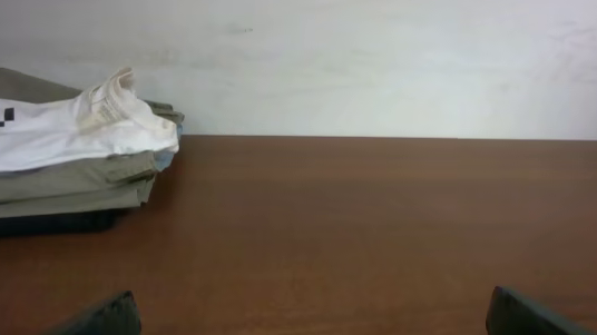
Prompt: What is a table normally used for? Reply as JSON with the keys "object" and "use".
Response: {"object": "table", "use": "holding things on a flat, raised surface"}

Prompt: Is point x=118, y=122 at less than 0.97 m from the camera? Return JSON.
Response: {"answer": true}

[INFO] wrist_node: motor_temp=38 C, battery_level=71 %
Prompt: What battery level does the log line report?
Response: The log line reports a battery level of 71 %.

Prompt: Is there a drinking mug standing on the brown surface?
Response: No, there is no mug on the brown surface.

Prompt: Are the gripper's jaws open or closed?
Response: They are open.

Prompt: Which is farther away in this picture, point x=2, y=184 or the white wall at x=405, y=46? Return JSON.
Response: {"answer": "white wall at x=405, y=46"}

